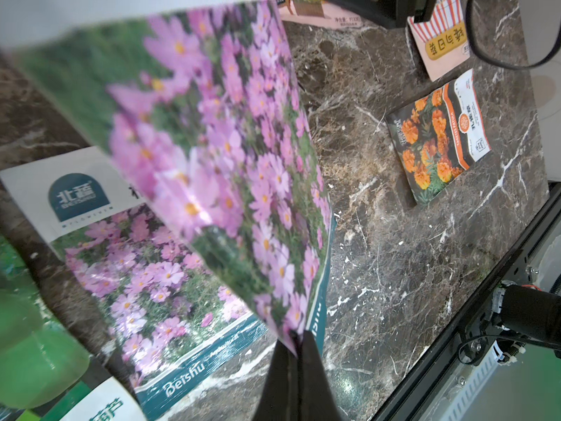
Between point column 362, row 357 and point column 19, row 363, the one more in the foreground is point column 19, row 363.
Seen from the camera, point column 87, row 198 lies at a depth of 6 inches.
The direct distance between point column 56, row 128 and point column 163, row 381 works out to 7 inches.
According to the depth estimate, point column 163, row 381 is 7 inches from the camera.
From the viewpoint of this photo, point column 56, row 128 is 6 inches away.
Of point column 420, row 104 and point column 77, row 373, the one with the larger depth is point column 420, row 104.
